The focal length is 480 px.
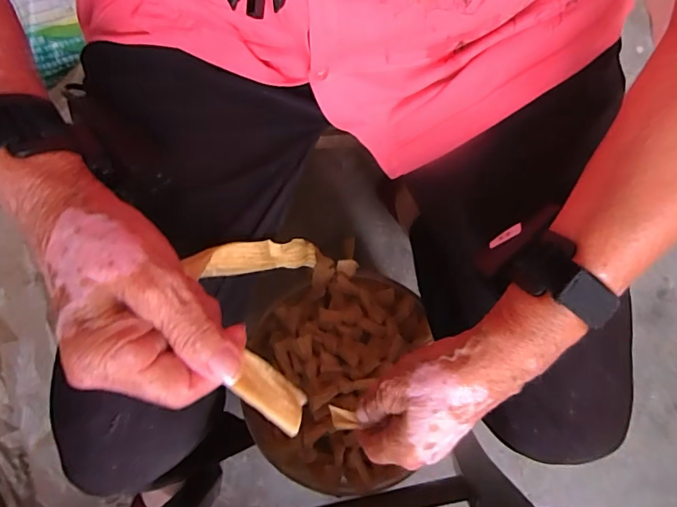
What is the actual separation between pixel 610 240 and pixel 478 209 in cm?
13.2

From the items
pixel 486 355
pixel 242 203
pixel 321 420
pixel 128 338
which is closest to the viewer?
pixel 128 338

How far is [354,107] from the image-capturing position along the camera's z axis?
0.349 metres

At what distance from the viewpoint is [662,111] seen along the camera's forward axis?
0.225m

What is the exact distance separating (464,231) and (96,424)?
28.0 cm

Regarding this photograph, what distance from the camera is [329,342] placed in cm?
51.8

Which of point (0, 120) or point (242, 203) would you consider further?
point (242, 203)

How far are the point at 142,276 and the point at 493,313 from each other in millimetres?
181

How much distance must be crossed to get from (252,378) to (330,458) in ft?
1.089

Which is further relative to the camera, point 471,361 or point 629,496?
point 629,496

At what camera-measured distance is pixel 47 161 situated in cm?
23.0

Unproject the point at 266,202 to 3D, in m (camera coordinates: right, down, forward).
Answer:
(-0.052, -0.038, 0.357)

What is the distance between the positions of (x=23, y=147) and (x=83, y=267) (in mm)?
67

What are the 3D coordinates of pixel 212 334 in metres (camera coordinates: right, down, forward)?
(-0.057, 0.037, 0.229)

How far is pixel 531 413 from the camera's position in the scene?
33.7 centimetres

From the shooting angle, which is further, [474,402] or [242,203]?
[242,203]

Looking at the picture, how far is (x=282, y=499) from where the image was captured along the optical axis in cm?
75.2

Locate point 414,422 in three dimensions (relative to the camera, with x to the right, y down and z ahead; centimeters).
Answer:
(4.6, 9.9, 28.9)

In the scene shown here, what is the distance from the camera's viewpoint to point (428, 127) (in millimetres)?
356

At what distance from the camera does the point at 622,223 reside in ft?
0.755

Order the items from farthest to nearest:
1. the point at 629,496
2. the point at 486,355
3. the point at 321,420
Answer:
the point at 629,496 > the point at 321,420 > the point at 486,355

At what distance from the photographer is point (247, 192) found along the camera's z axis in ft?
1.126

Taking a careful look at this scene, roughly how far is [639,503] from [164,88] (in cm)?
82.5
